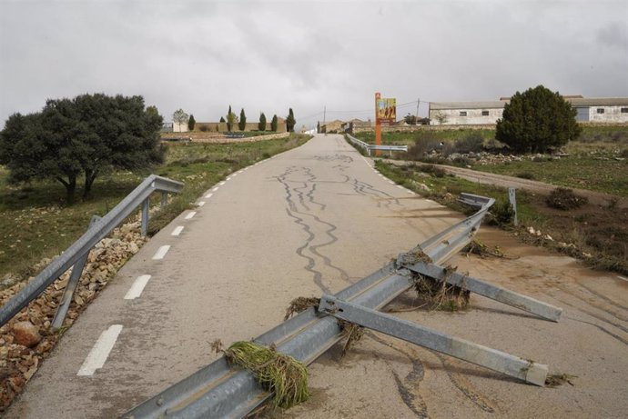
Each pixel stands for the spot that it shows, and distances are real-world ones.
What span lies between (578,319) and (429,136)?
155 ft

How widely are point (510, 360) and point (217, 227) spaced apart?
774cm

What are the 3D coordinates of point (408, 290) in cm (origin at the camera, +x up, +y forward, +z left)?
(-87, 623, -101)

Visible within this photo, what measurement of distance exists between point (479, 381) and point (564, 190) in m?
15.6

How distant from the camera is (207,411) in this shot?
2926 millimetres

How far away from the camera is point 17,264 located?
1455 centimetres

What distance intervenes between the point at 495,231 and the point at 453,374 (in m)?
7.37

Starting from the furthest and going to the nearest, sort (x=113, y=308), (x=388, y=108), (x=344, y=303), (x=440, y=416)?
1. (x=388, y=108)
2. (x=113, y=308)
3. (x=344, y=303)
4. (x=440, y=416)

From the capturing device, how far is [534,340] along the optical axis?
505 centimetres

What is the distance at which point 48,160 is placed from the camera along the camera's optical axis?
94.7ft

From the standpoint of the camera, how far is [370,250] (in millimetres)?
8945

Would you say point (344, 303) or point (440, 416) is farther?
point (344, 303)

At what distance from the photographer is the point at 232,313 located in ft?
18.8

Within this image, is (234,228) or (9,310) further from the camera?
(234,228)

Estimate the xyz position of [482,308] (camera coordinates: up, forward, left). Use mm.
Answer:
(-1026, 6023, -1746)

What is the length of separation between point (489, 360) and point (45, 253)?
1094 cm

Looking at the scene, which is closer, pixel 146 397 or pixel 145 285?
pixel 146 397

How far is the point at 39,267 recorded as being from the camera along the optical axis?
9.50 meters

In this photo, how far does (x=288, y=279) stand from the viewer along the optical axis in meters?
7.09

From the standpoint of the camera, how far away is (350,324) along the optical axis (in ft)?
14.3

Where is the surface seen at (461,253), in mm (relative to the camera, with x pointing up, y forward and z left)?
(-659, 8781, -2230)

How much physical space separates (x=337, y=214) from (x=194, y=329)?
8.15m

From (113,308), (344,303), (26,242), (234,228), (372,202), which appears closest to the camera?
(344,303)
